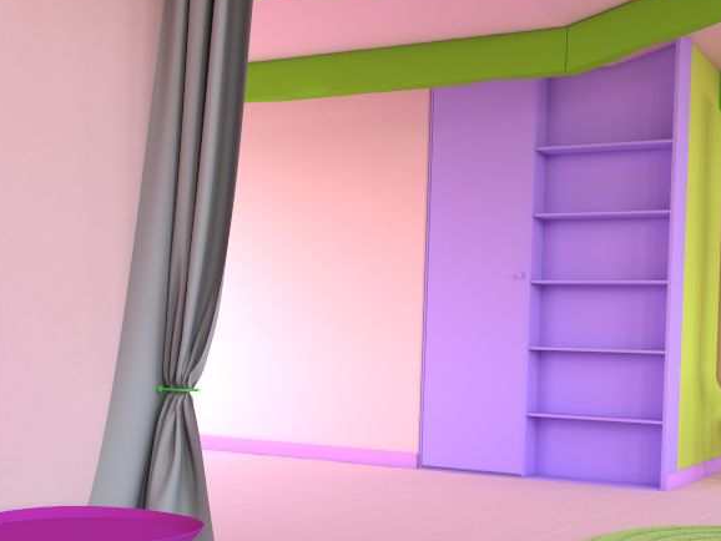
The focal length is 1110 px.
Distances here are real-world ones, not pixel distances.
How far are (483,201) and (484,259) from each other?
42cm

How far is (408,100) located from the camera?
8420mm

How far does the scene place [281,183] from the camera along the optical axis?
29.4ft

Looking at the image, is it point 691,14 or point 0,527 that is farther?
point 691,14

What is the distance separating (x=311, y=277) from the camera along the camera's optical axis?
28.7ft

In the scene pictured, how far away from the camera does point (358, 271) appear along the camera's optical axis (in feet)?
28.0

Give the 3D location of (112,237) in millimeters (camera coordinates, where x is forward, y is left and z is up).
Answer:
(3476, 768, 100)

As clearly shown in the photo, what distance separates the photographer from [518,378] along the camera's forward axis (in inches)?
306

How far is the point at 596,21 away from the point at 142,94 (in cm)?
403

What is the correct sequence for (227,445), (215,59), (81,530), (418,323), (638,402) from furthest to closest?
(227,445), (418,323), (638,402), (215,59), (81,530)

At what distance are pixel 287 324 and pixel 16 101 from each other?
575 cm

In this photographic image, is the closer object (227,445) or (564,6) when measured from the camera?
(564,6)

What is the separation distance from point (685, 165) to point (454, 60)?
68.8 inches

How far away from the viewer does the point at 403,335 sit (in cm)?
829

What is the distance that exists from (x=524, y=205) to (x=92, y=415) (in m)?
4.98

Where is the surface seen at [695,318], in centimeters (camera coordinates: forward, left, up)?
(790, -241, -34)

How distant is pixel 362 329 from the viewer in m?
8.48

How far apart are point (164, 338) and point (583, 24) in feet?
14.0

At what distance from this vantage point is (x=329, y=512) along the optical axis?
232 inches

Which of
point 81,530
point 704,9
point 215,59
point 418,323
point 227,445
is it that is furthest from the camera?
point 227,445

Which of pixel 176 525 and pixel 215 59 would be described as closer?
pixel 176 525

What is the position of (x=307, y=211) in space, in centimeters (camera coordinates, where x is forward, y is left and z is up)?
(881, 42, 46)

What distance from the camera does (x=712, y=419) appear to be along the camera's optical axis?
27.7 feet
